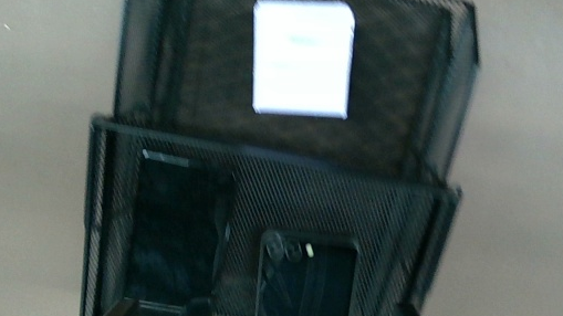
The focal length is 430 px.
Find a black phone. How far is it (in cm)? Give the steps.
Position in the image: (308, 269)
Opposite edges: (259, 278), (354, 287)
Apparent span = sqrt((354 - 259)^2 + (287 - 278)^2) = 95 px
Actual span ≈ 7.0 cm
Depth = focal length * actual span / apparent span = 430 * 7.0 / 95 = 31.7 cm
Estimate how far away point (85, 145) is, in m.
0.441
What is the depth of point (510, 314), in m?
0.474
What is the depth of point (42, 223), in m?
0.465
